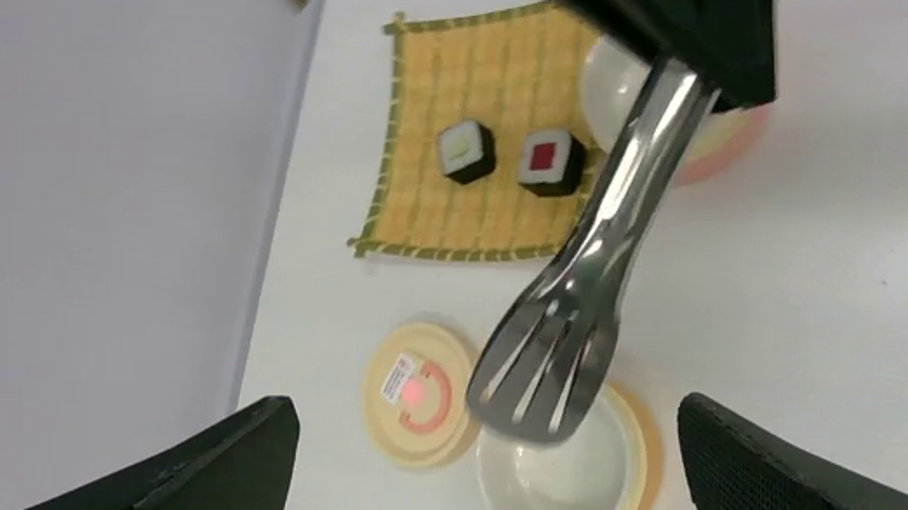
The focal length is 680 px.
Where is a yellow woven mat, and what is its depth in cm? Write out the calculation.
Pixel: (433, 98)
Edge pixels: (474, 261), (491, 12)
Size in pixels = √((491 - 474)² + (261 - 12)²) = 250 px
True size ≈ 21.4 cm
Depth = focal length × true size / size in pixels = 680 × 21.4 / 250 = 58.2 cm
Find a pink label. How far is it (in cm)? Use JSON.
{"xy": [416, 390], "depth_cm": 54.2}
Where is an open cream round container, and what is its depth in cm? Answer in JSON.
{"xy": [564, 481], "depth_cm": 47.7}
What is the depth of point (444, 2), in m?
0.609
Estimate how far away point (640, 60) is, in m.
0.235
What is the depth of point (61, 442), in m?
0.581
